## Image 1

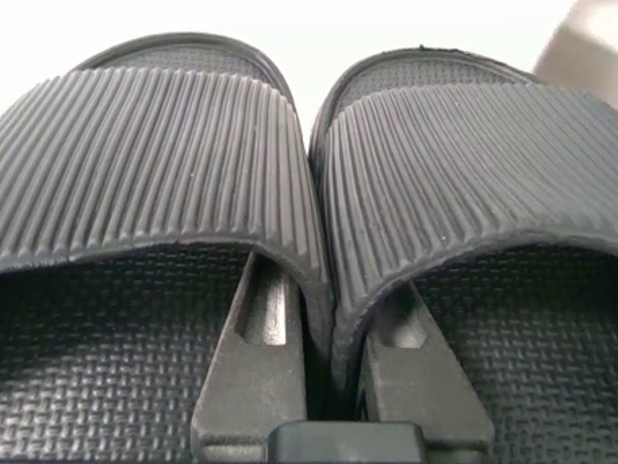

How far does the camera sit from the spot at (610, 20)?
362 mm

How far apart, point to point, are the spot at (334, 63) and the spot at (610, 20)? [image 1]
227 mm

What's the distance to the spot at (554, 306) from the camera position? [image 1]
118 mm

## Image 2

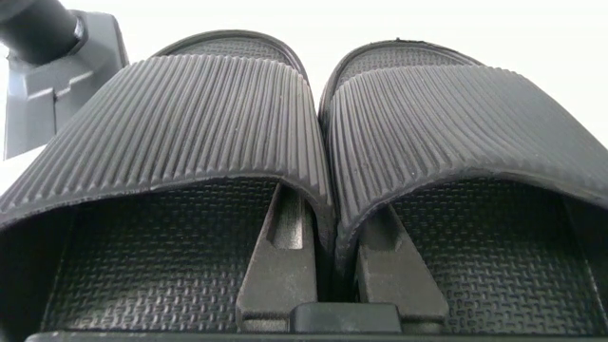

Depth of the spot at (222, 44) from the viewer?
179 mm

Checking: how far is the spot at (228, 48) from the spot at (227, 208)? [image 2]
106 mm

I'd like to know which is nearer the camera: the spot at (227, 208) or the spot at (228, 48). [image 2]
The spot at (227, 208)

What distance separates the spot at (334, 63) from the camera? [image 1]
437 mm

